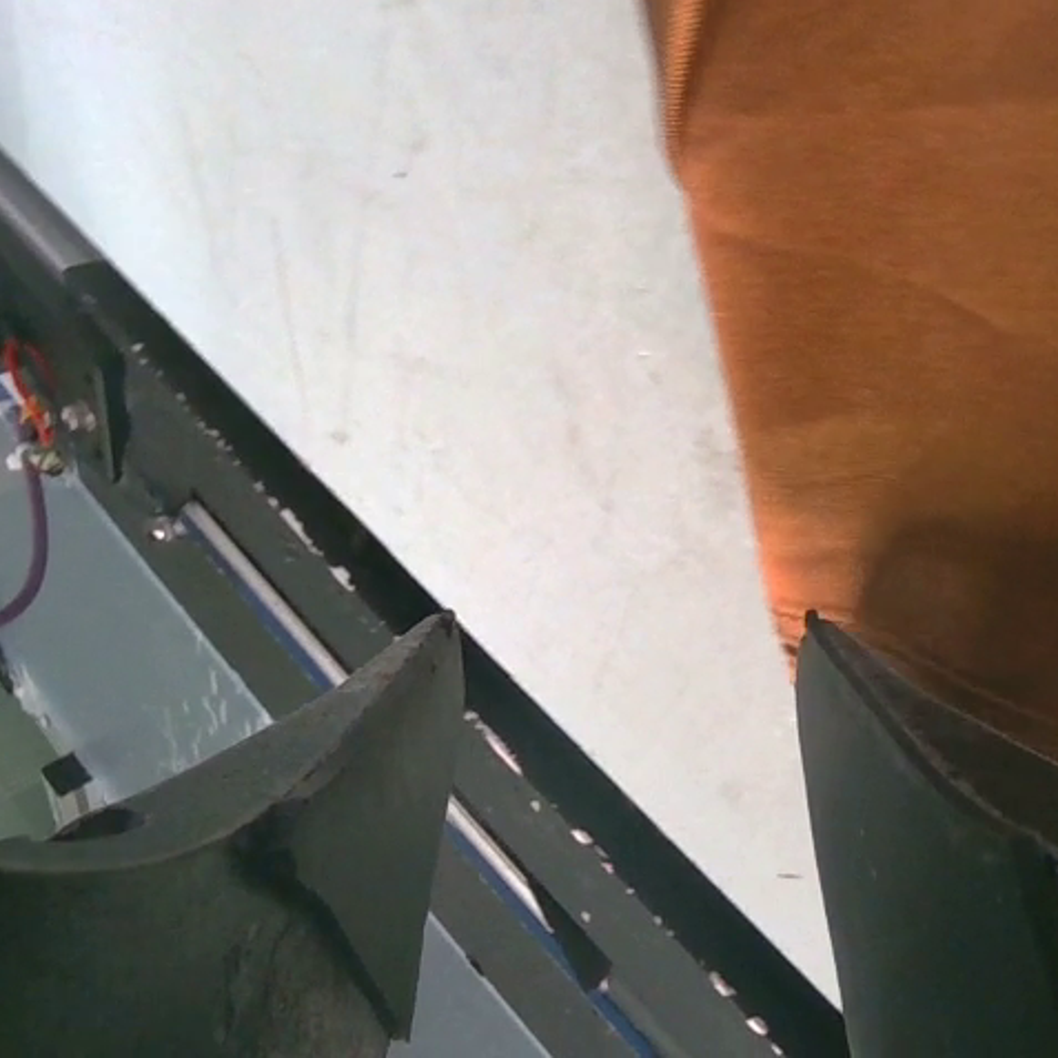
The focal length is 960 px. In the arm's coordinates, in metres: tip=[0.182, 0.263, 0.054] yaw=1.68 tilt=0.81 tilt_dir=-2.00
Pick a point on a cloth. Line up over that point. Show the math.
Cloth: at (972, 160)
Where the gripper would land: (741, 561)
Error right in the image ≈ 0.030 m
Error up in the image ≈ 0.070 m
Image right, in the arm's axes = (cos(yaw), sin(yaw)) = (cos(1.68), sin(1.68)) = (-0.109, 0.994)
Image up, in the arm's axes = (-sin(yaw), cos(yaw)) = (-0.994, -0.109)
Move = error right × image right + error up × image up = 0.030 × (-0.109, 0.994) + 0.070 × (-0.994, -0.109) = (-0.073, 0.022) m
Goal = tip + move = (0.182, 0.263) + (-0.073, 0.022) = (0.109, 0.285) m
Length of the move = √((-0.073)² + 0.022²) = 0.076 m
Lined up before the move (within 0.02 m)? 0.076 ≥ 0.02, so no
